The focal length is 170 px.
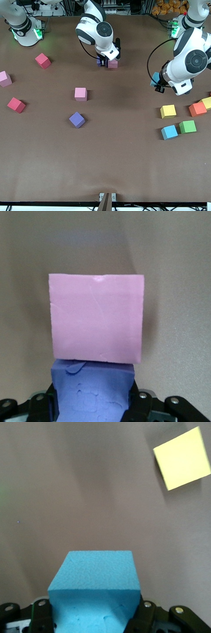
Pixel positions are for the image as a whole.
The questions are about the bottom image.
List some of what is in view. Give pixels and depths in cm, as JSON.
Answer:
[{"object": "light blue block", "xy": [95, 589], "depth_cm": 10.3}]

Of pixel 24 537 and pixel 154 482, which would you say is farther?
pixel 24 537

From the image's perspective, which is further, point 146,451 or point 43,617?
point 146,451

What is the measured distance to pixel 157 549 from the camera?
340 millimetres

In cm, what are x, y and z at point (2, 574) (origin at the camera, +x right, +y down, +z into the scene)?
(-30.0, 13.8, 50.1)

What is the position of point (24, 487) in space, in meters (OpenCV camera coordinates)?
(-0.185, -0.091, 0.392)

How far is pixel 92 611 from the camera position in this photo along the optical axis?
4.23 inches

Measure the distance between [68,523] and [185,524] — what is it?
24.5cm

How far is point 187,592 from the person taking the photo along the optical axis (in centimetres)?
34.7

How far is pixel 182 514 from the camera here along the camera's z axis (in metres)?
0.306

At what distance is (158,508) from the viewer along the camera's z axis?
31.7 cm

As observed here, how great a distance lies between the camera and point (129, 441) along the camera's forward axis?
0.299 m

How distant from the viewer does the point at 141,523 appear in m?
0.335

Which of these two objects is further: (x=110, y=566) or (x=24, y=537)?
(x=24, y=537)

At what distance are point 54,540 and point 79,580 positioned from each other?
0.316m

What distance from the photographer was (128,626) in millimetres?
85

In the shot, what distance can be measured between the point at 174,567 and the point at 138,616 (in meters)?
0.273

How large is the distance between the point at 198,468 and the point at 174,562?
186mm
